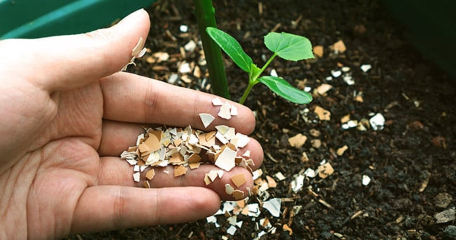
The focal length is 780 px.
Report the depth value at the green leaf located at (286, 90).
Around 389 millimeters.

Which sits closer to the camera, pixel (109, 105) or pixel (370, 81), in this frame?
Pixel (109, 105).

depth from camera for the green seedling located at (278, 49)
Around 403 millimeters.

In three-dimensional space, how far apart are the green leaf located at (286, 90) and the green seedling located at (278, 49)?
Around 26 millimeters.

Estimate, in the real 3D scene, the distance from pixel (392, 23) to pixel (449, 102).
Around 71 millimeters.

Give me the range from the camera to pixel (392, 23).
Around 519 millimeters.

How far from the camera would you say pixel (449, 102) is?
Around 480 millimeters.

